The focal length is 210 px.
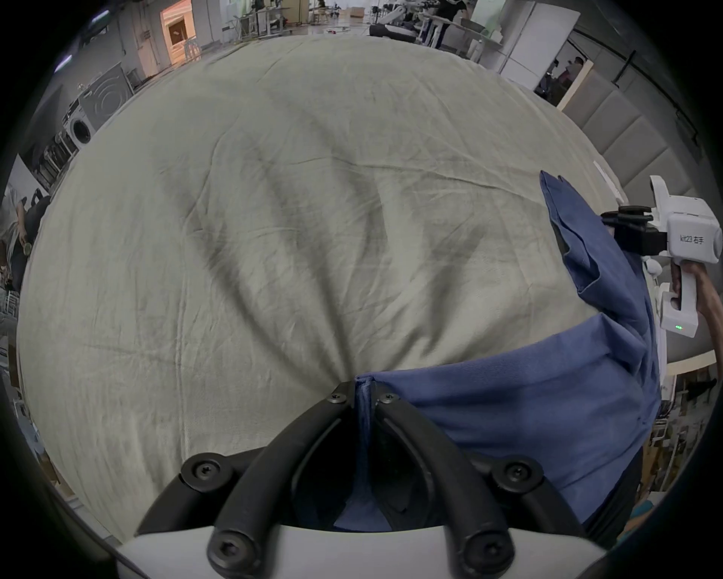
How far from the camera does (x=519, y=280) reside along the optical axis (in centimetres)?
11.6

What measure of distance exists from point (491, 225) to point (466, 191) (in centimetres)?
3.0

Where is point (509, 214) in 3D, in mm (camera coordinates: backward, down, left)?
(-128, -56, -109)

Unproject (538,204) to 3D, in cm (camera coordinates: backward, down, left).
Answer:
(-14.2, -7.9, -16.1)

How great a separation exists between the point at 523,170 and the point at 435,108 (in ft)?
0.368

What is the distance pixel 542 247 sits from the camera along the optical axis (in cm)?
12.4

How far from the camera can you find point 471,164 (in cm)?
13.8

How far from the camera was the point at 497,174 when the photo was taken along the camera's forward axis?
0.141 metres

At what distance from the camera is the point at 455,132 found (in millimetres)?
151

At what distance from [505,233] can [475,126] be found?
0.145m

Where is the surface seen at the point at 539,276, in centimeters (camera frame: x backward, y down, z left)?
(-11.7, -1.0, -12.4)

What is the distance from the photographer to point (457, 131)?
0.500ft

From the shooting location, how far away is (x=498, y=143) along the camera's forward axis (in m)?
0.162

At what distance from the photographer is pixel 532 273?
118 mm

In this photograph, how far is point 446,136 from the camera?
5.76 inches
